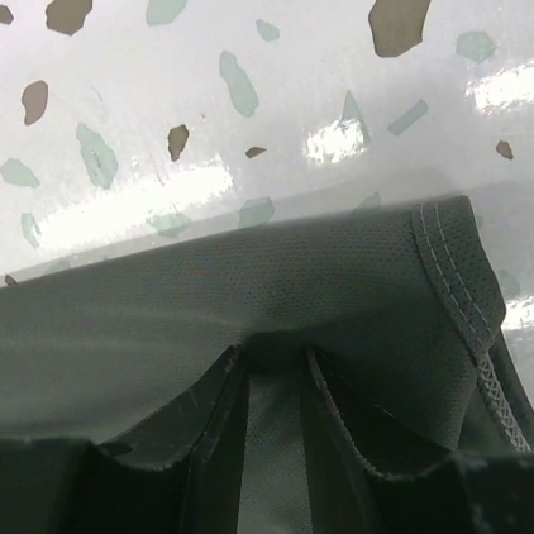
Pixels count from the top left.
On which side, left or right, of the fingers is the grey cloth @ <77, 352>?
Left, that's it.
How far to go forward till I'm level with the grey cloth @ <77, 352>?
Something like 10 mm.
